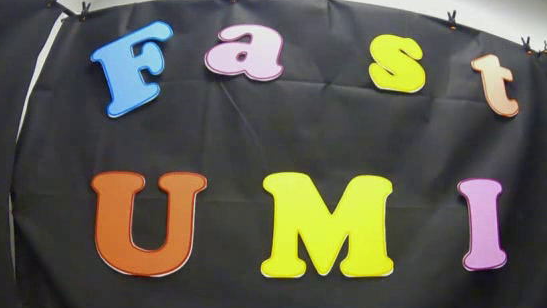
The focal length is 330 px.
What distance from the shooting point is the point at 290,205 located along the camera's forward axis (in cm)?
74.3

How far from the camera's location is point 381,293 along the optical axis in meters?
0.676

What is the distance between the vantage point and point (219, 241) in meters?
0.702

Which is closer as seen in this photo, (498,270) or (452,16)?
(498,270)

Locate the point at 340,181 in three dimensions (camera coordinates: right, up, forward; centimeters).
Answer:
(16.4, -7.4, 77.1)

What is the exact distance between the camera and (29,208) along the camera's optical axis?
648 millimetres

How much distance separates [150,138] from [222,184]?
230mm

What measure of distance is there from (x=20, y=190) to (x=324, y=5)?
1073 mm

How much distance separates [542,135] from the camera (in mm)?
776

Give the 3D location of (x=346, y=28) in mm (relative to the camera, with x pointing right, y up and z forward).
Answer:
(213, 453, 909)

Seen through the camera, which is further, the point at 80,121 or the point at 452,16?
the point at 452,16

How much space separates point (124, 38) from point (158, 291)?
81.4 centimetres

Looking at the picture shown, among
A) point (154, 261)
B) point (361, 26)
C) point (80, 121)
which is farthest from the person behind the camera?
point (361, 26)

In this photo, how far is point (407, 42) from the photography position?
36.01 inches

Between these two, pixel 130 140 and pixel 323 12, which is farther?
pixel 323 12

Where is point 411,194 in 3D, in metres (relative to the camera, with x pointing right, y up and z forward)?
(0.355, -0.107, 0.764)

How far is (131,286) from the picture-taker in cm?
64.0

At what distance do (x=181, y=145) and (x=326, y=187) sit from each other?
374mm

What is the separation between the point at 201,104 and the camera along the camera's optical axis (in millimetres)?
805

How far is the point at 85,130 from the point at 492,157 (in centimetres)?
113.7

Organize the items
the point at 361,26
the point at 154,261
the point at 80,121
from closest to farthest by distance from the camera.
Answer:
the point at 154,261, the point at 80,121, the point at 361,26

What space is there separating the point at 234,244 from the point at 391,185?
0.425m

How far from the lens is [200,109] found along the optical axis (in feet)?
2.628
